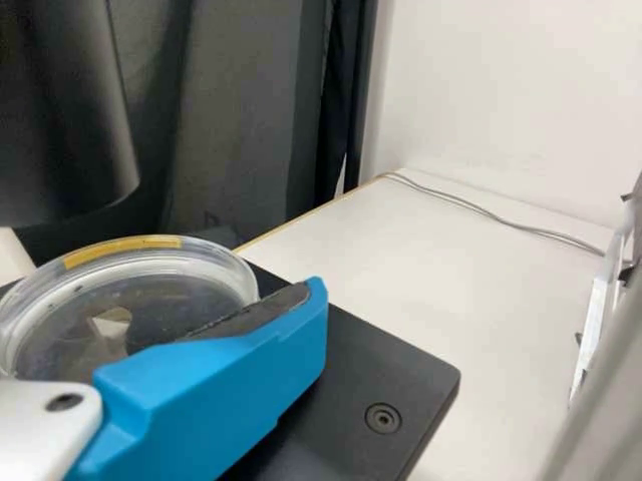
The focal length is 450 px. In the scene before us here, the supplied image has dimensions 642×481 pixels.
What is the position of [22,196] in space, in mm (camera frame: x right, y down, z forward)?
(-64, -9, 97)

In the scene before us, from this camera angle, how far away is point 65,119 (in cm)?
9.6

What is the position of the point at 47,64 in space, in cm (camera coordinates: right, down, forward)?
(-5.4, -3.5, 9.0)

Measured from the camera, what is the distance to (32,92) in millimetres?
90

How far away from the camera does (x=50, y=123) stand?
0.094 metres

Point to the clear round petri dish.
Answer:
[226, 265]

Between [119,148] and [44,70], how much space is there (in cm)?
2.4

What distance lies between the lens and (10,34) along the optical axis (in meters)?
0.084

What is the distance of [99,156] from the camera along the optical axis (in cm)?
10.5

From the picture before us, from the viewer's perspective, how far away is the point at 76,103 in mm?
97

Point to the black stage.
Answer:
(351,381)

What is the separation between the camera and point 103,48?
3.95 inches

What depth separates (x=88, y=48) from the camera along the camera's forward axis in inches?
3.78
